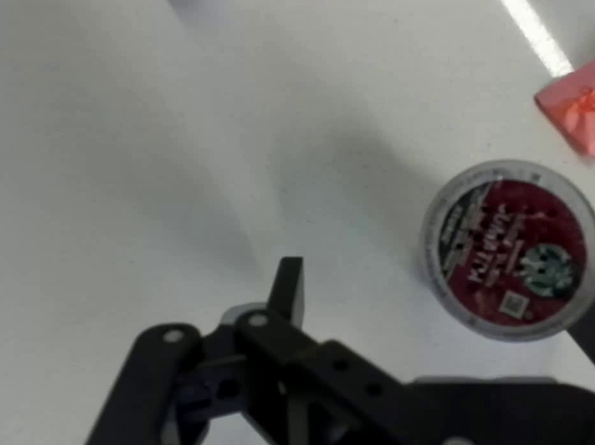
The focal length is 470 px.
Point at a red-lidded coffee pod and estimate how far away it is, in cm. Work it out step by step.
Pixel: (512, 231)
Edges: (512, 160), (512, 340)
Size in pixels = 340 - 160 = 180 px
Physical size: about 4.8 cm
Distance from the camera = focal length * physical size / size in pixels = 470 * 4.8 / 180 = 12.5 cm
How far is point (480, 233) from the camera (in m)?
0.128
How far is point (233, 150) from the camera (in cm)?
18.4
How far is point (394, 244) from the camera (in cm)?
17.7
